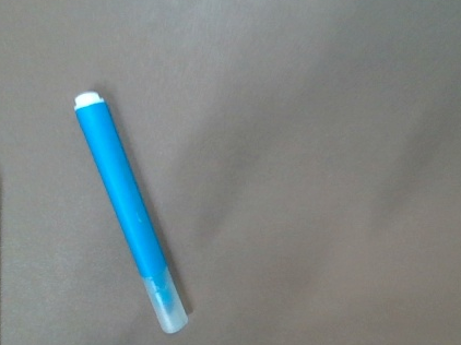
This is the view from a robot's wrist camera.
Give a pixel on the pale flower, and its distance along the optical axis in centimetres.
I can't tell, because I don't see any pale flower.
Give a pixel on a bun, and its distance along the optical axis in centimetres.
I can't tell, because I don't see any bun.
I need the width of the blue marker. I need it in centimetres.
1.6 centimetres
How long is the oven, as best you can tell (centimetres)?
I can't answer that: there isn't an oven in the photo.
